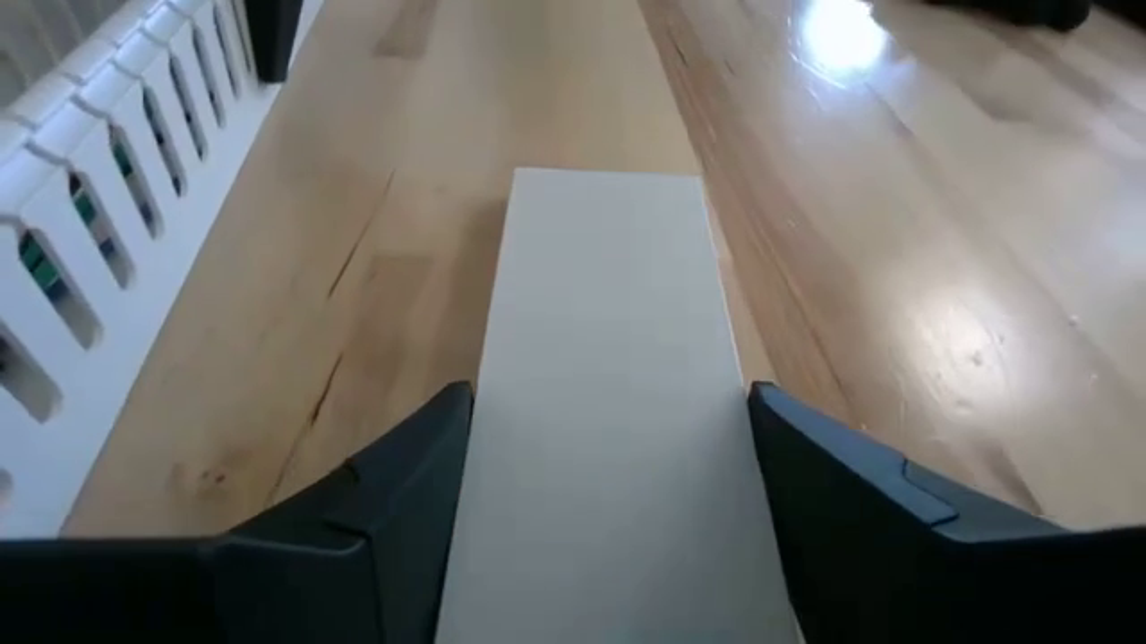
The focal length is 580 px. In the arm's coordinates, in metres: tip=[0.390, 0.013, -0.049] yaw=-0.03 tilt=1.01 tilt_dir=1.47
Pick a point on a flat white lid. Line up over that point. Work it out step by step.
Flat white lid: pixel (607, 358)
Going straight down, the gripper lands at: (628, 421)
Gap right in the picture ~ -0.005 m
Gap up in the picture ~ 0.008 m
Picture right, in the arm's axes = (cos(yaw), sin(yaw)) = (cos(-0.03), sin(-0.03)) = (1.000, -0.030)
Picture up, in the arm's axes = (-sin(yaw), cos(yaw)) = (0.030, 1.000)
Move = gap right * picture right + gap up * picture up = -0.005 * (1.000, -0.030) + 0.008 * (0.030, 1.000) = (-0.005, 0.008) m
Goal = tip + move = (0.390, 0.013) + (-0.005, 0.008) = (0.385, 0.021) m
Length of the move = sqrt((-0.005)**2 + 0.008**2) = 0.009 m
Lined up already (within 0.02 m)? 0.009 < 0.02, so yes
